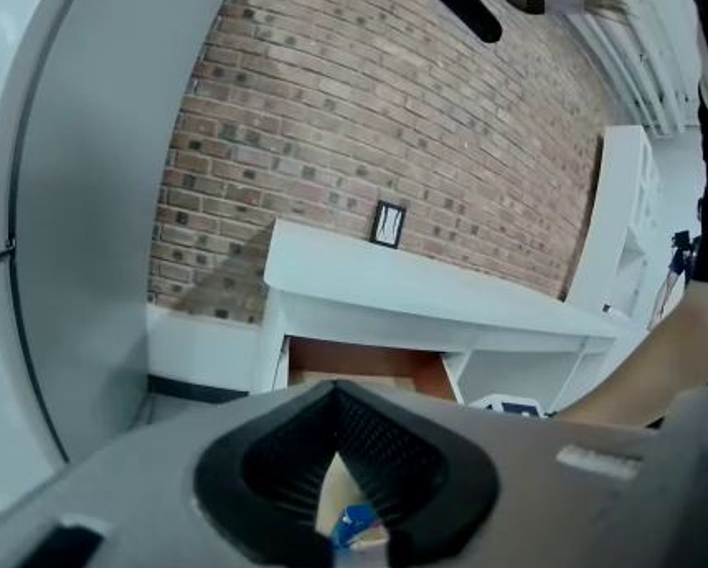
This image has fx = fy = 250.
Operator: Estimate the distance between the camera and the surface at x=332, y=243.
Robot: About 57.3cm.
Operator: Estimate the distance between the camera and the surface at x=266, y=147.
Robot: About 66.3cm.
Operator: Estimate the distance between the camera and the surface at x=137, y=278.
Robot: About 55.7cm.
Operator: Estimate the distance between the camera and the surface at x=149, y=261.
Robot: About 65.1cm.
